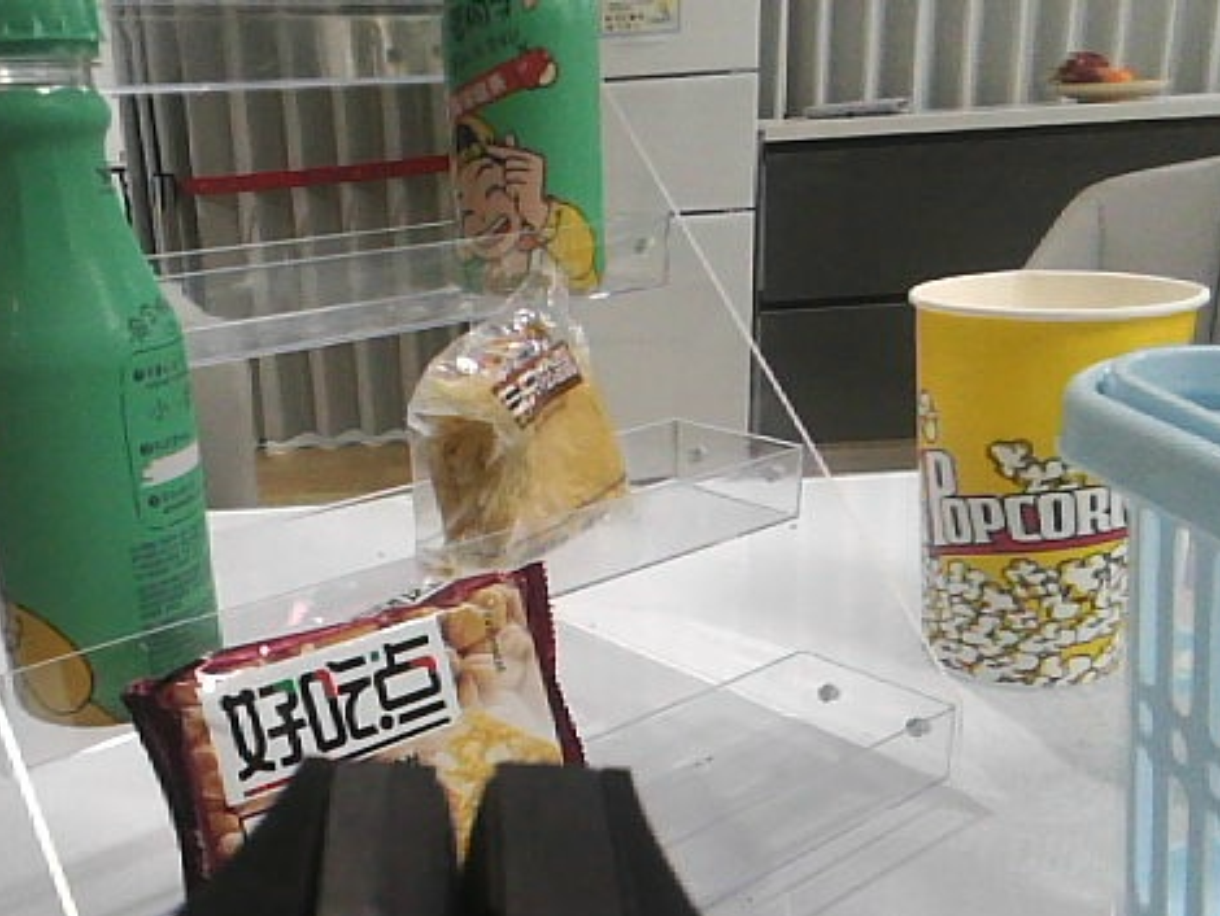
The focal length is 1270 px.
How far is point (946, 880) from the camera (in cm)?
45.4
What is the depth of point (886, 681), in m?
0.606
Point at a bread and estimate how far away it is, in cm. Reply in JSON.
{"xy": [517, 442], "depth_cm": 45.2}
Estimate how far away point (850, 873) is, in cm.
46.1
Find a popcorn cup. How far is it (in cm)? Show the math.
Pixel: (1037, 478)
Edges: (1059, 271), (1059, 683)
Span in pixels = 683 - 271 = 412 px
Physical span: about 19.3 cm
Distance from the camera = focal length * physical span / span in pixels = 1270 * 19.3 / 412 = 59.5 cm
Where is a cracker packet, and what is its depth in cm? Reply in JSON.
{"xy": [375, 714], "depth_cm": 37.3}
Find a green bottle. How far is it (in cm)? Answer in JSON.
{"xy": [79, 390], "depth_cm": 35.0}
